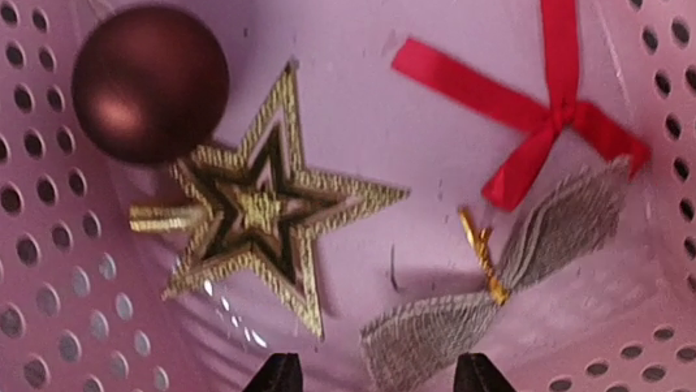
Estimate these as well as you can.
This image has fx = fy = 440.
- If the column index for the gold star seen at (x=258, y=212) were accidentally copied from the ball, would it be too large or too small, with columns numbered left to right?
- too small
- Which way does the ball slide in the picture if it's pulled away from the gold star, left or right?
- left
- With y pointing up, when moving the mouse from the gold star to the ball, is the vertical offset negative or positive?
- positive
